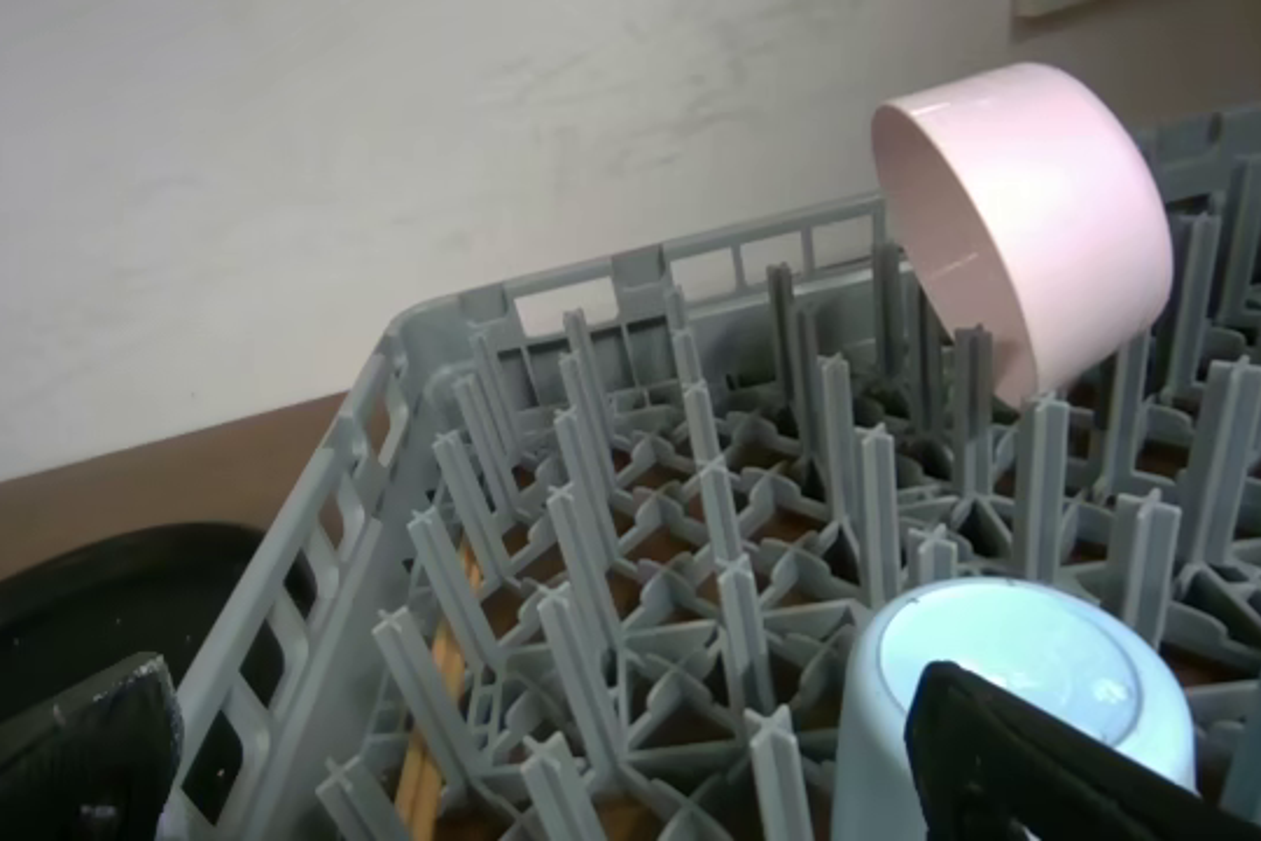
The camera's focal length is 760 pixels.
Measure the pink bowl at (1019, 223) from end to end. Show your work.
Actual span: about 10.1 cm
Endpoints: (954, 83), (1107, 356)
Apparent span = sqrt((1107 - 954)^2 + (356 - 83)^2) = 313 px
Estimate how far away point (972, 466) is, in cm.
31.6
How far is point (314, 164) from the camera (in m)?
0.569
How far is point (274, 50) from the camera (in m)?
0.532
